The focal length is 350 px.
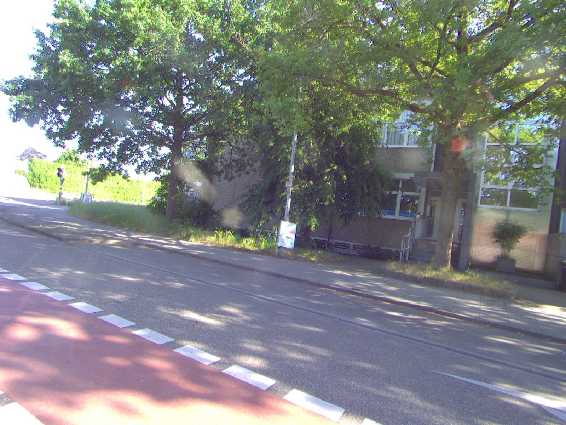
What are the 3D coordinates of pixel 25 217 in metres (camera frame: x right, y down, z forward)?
(-11.94, 0.23, 15.84)

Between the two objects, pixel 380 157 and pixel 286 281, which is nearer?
pixel 286 281

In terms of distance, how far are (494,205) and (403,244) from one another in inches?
256

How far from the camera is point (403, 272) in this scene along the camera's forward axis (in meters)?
10.6

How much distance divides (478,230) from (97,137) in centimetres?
1945

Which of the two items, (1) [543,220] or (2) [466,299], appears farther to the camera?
(1) [543,220]

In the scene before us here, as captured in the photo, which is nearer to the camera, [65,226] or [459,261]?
[65,226]

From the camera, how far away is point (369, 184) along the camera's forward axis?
1492 cm

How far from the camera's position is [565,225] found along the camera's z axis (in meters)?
16.1

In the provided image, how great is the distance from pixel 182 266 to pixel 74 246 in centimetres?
390

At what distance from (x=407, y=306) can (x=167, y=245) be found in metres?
8.10

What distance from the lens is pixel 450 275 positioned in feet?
33.0

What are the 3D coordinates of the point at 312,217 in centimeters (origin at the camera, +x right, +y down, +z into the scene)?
(115, 21, 1367)

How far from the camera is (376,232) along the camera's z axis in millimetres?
19504

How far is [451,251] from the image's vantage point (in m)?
10.6

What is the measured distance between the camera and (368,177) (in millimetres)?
14825

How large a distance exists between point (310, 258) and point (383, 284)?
328 centimetres

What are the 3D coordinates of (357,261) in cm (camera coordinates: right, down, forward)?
(312, 200, 1474)

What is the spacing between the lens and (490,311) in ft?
25.3

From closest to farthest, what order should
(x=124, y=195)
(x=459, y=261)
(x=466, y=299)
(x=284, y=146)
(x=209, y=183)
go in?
(x=466, y=299) < (x=284, y=146) < (x=459, y=261) < (x=209, y=183) < (x=124, y=195)

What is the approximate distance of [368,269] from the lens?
476 inches

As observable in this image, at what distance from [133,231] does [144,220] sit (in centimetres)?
76

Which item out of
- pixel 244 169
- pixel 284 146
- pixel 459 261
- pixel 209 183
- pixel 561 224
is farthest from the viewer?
pixel 209 183
